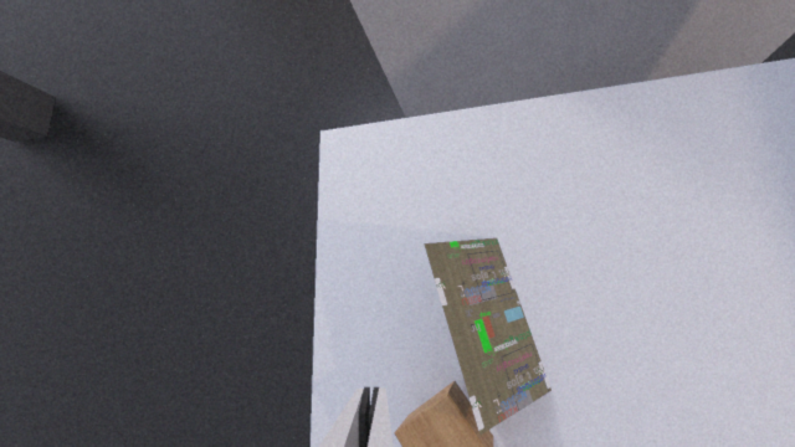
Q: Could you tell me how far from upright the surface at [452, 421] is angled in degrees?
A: About 90°
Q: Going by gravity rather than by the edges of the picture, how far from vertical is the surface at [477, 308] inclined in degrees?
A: About 38°
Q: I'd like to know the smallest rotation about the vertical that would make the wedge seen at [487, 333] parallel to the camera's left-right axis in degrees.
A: About 75°
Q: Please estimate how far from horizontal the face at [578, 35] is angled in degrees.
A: About 90°
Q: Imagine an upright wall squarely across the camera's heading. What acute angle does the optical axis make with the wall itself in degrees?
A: About 20°
